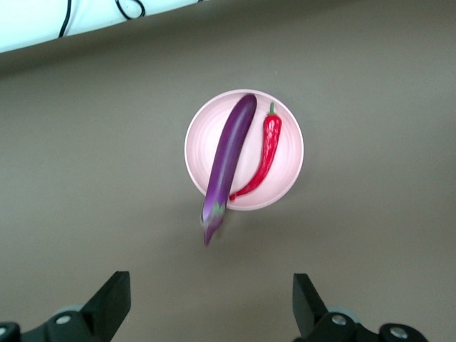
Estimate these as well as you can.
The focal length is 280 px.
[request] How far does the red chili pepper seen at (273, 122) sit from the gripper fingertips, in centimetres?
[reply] 33.4 cm away.
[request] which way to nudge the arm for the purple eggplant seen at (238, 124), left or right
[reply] Easy: right.
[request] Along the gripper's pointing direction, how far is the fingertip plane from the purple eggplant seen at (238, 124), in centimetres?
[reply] 28.7 cm along the approach axis.
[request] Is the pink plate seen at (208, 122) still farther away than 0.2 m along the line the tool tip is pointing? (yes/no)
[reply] Yes.
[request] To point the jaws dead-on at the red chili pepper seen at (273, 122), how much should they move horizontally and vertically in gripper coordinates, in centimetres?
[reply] It's 8.0 cm to the right and 12.0 cm up.
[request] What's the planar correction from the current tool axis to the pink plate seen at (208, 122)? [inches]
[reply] To line the gripper up with the pink plate seen at (208, 122) in its own frame, it should move 1.1 in to the left and 4.8 in up.
